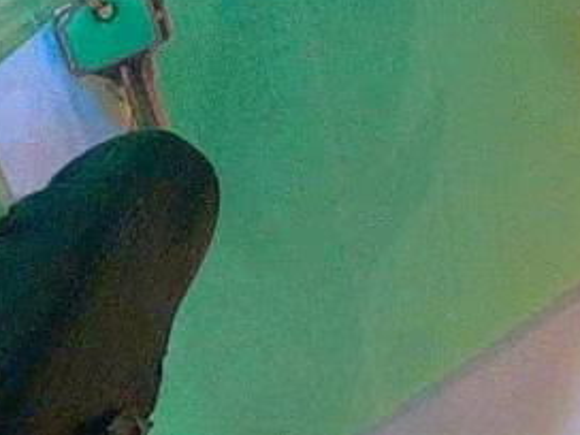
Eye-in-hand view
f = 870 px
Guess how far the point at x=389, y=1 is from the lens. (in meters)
about 0.258 meters
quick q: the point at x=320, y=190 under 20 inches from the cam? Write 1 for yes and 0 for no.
1
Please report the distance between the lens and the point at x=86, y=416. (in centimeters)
about 7.4 centimeters
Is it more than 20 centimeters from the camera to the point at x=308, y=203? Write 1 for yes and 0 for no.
1
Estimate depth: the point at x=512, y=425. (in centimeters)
about 44.2 centimeters
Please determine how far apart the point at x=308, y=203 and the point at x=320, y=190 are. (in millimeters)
about 6 millimeters
